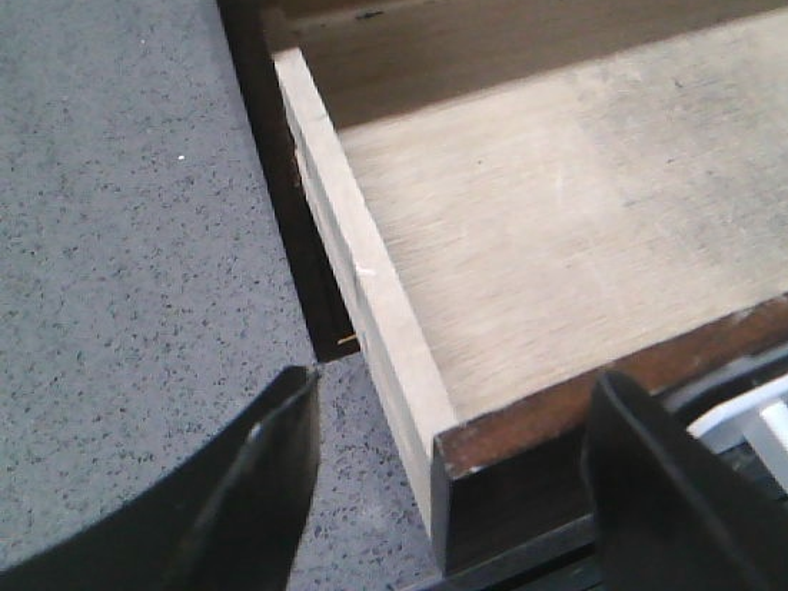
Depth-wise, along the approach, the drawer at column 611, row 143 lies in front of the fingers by 174 millimetres.
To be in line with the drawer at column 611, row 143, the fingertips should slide 63 millimetres to the right.
